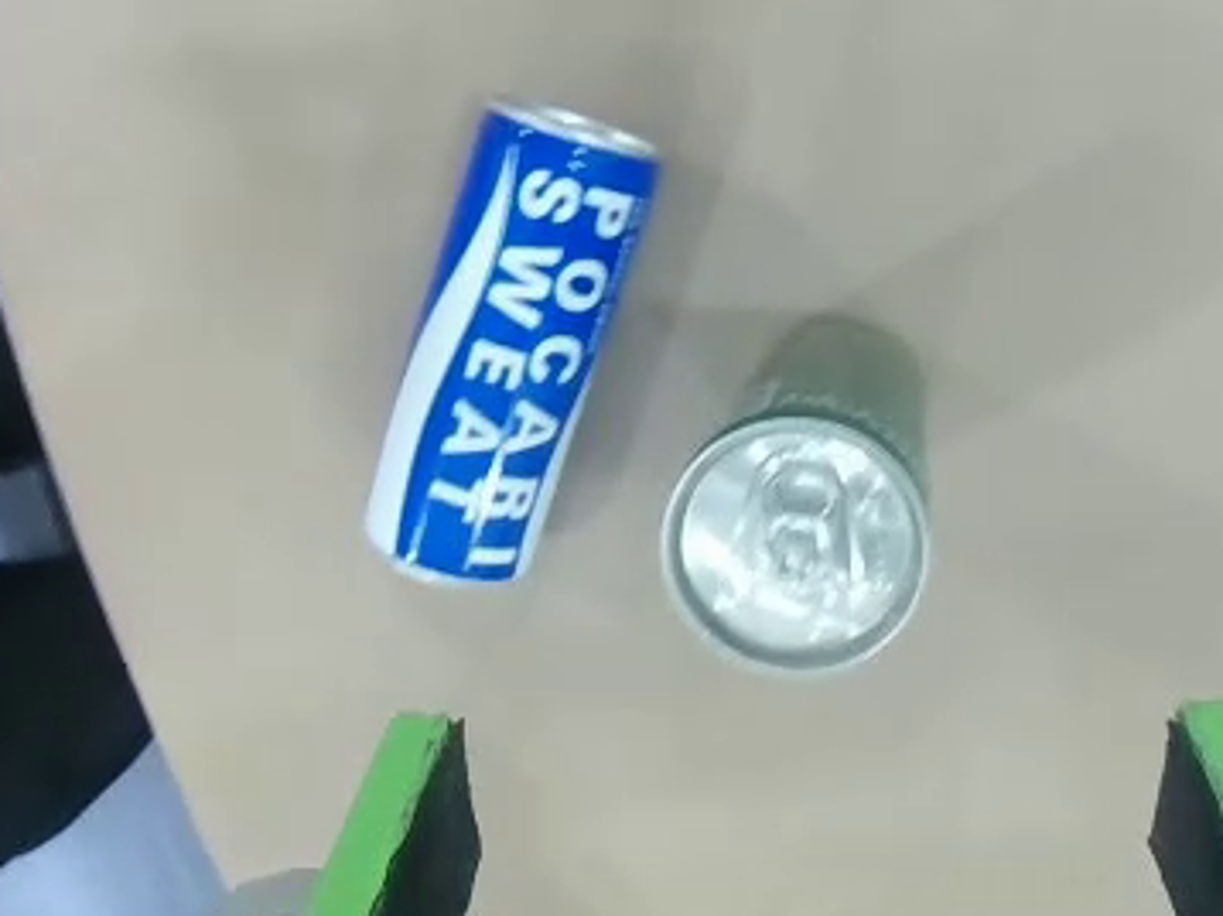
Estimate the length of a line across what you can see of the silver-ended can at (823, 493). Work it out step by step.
Real size: about 4.8 cm
Opposite edges: (674, 493), (924, 493)
Size in the image = 924 - 674 = 250 px
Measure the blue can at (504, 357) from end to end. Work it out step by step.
Real size: about 13.3 cm
Opposite edges: (435, 578), (580, 119)
Size in the image = sqrt((580 - 435)^2 + (578 - 119)^2) = 481 px
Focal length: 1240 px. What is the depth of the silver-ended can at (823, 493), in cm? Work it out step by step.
Distance from the camera = focal length * real size / size in the image = 1240 * 4.8 / 250 = 23.8 cm
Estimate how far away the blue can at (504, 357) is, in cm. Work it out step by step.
Distance from the camera = focal length * real size / size in the image = 1240 * 13.3 / 481 = 34.3 cm
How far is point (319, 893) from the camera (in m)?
0.102
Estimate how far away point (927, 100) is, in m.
0.344
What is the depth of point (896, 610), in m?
0.235
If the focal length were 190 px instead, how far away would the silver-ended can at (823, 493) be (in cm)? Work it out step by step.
Distance from the camera = focal length * real size / size in the image = 190 * 4.8 / 250 = 3.6 cm
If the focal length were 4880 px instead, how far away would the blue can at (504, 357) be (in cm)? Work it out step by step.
Distance from the camera = focal length * real size / size in the image = 4880 * 13.3 / 481 = 134.9 cm
